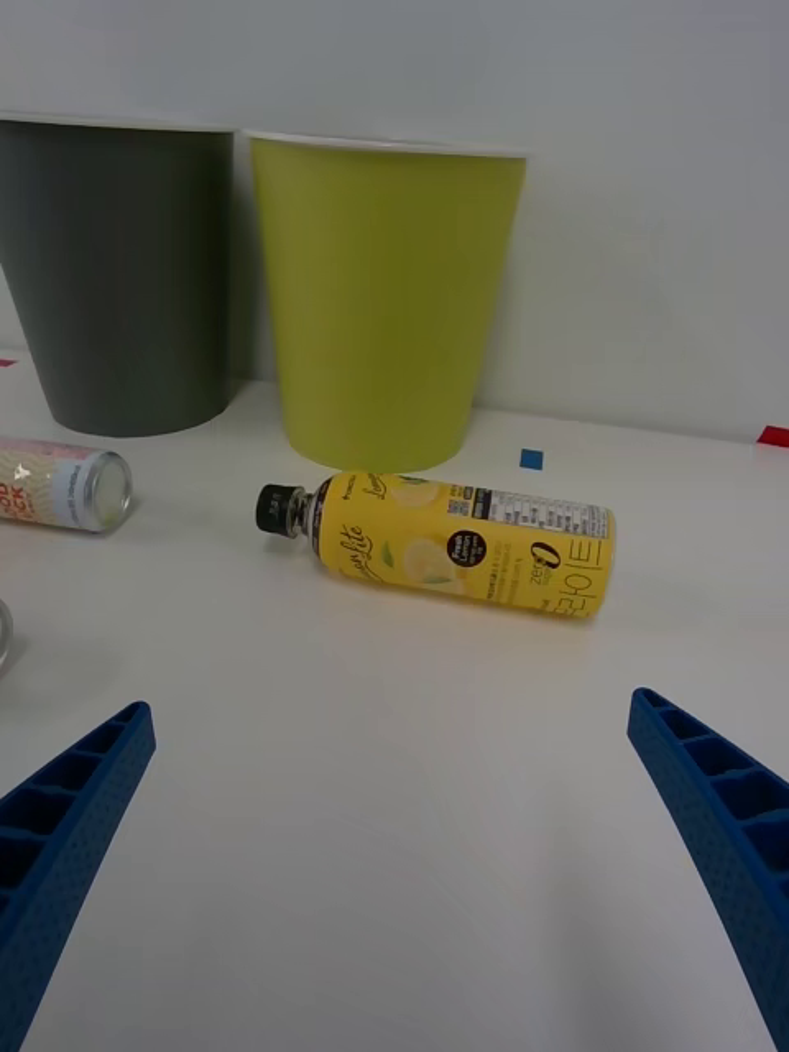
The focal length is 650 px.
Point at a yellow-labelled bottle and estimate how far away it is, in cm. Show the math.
Location: (469, 543)
Edge pixels: (257, 509), (611, 565)
Apparent size = √((611 − 257)² + (565 − 509)²) = 358 px
True size ≈ 20.3 cm
Distance from the camera = focal length × true size ÷ apparent size = 650 × 20.3 ÷ 358 = 36.9 cm
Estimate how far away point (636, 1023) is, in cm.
20.6
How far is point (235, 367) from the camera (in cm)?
66.7
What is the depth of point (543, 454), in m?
0.568
